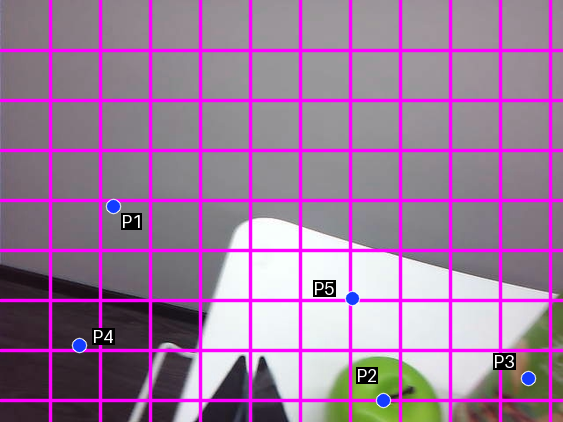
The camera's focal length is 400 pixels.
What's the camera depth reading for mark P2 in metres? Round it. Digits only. 0.27
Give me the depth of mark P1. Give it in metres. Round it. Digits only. 0.92
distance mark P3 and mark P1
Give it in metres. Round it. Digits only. 0.88
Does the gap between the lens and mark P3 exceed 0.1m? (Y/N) Y
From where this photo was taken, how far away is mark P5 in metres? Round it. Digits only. 0.43
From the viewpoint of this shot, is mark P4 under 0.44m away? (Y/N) N
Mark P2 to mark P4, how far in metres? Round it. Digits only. 1.00
